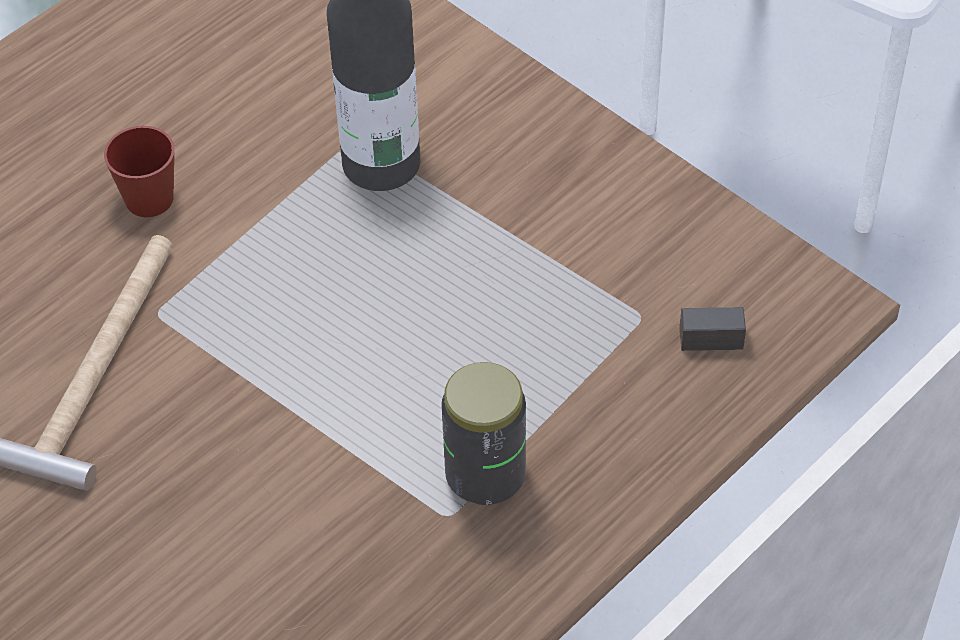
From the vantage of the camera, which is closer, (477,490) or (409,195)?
(477,490)

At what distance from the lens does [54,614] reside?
2.017m

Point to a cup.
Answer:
[142, 169]

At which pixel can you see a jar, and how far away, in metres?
(484,433), 1.985 metres

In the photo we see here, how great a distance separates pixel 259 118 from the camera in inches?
94.69

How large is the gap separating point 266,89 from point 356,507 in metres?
0.583

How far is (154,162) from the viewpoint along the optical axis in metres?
2.326

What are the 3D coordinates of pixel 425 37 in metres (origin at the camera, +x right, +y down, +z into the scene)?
(-0.064, -0.332, 2.479)

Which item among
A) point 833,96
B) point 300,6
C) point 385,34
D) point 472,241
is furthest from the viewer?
point 833,96

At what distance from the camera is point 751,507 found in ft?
9.575

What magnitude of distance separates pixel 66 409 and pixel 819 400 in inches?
50.08

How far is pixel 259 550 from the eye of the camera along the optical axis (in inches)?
80.95

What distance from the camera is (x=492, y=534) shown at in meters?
2.063

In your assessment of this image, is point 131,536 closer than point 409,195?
Yes

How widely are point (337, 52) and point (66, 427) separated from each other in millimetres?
473

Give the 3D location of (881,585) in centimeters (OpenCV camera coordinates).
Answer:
(44.0, 29.1, 231.5)

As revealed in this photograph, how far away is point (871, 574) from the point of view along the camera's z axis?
225.3 cm

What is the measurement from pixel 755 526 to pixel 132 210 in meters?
0.812

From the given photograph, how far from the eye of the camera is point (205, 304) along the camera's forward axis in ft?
7.356
